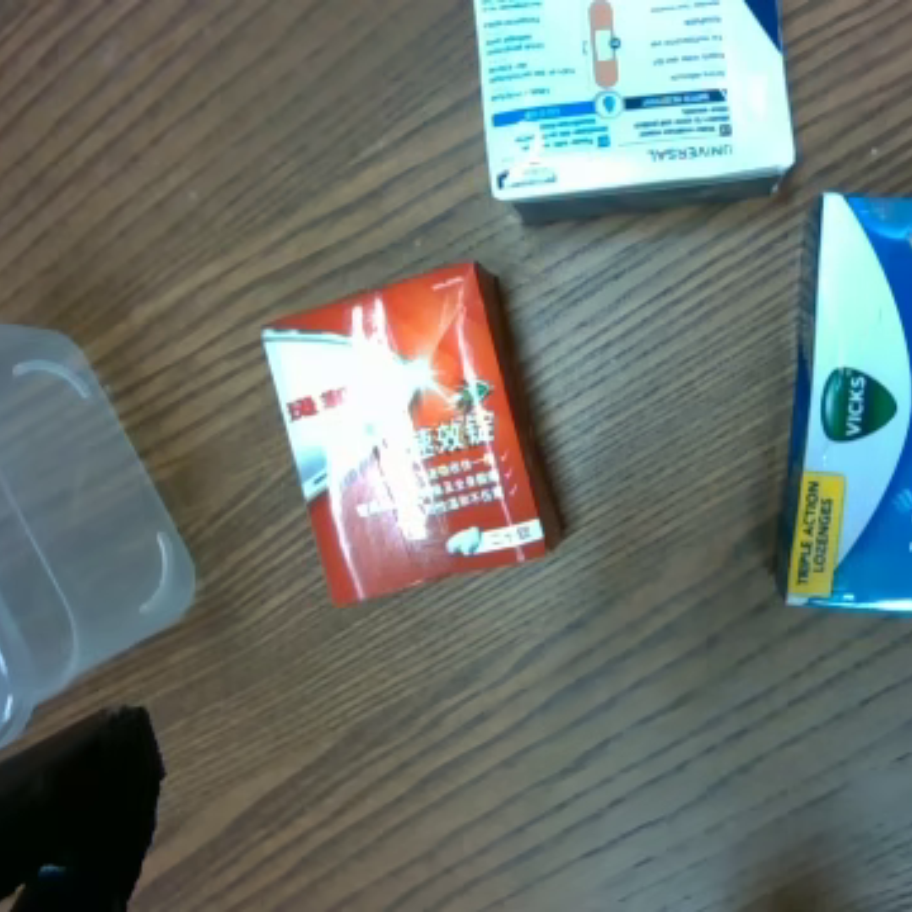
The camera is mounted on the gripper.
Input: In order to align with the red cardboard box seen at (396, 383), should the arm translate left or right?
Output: left
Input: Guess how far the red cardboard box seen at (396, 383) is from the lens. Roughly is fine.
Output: 24cm
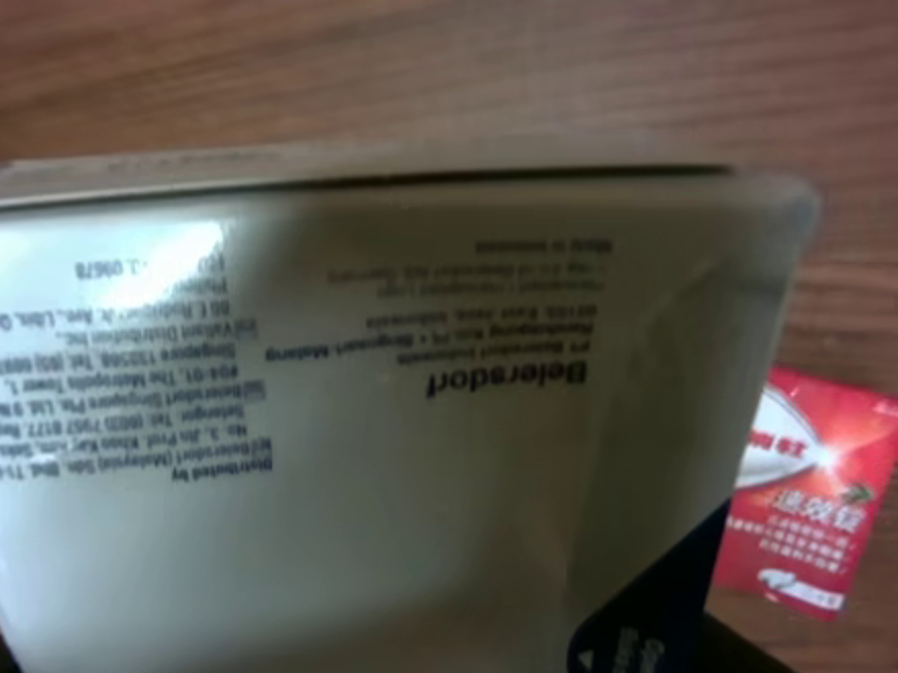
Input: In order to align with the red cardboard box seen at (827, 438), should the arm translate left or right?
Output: right
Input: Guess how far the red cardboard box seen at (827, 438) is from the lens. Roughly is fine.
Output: 24cm
